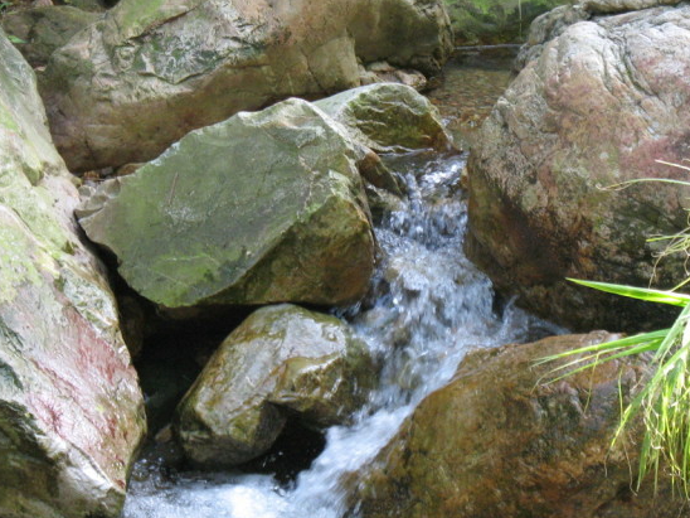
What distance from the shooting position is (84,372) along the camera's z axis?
326cm

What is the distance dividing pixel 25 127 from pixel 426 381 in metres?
1.62

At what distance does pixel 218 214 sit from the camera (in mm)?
3850

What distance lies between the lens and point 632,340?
246 centimetres

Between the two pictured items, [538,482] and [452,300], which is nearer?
[538,482]

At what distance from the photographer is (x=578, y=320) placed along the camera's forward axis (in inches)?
151

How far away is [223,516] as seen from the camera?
3.35 metres

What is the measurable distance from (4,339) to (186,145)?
3.93 feet

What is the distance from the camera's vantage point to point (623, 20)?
3838 mm

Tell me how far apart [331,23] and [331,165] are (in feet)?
4.56

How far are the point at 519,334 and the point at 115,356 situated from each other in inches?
54.0

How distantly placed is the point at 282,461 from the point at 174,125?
1721 mm

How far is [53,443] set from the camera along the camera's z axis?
116 inches

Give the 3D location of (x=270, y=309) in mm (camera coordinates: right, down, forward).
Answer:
(-240, 160, 3728)

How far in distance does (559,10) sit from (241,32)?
1.30 meters

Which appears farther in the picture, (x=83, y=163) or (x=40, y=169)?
(x=83, y=163)

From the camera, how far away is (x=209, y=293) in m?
3.74

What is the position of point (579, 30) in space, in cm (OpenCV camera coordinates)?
(76, -74, 381)

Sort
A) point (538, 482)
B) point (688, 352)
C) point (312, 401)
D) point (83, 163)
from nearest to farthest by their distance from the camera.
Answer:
point (688, 352)
point (538, 482)
point (312, 401)
point (83, 163)

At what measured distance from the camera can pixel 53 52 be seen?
4.97 m

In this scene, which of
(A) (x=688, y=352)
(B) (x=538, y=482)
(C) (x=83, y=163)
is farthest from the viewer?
(C) (x=83, y=163)

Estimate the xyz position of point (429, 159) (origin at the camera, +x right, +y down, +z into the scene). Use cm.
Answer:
(35, -41, 481)

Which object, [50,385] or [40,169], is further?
[40,169]
